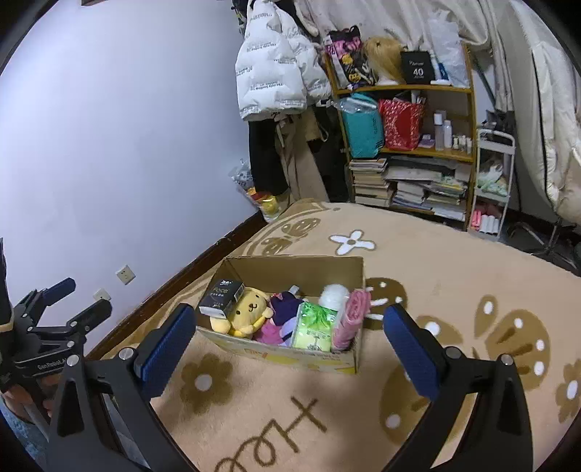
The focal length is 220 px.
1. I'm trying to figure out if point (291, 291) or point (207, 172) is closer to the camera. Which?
Point (291, 291)
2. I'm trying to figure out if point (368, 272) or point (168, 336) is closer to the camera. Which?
Point (168, 336)
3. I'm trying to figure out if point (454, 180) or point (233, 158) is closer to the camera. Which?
Point (454, 180)
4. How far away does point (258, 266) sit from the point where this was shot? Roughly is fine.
38 centimeters
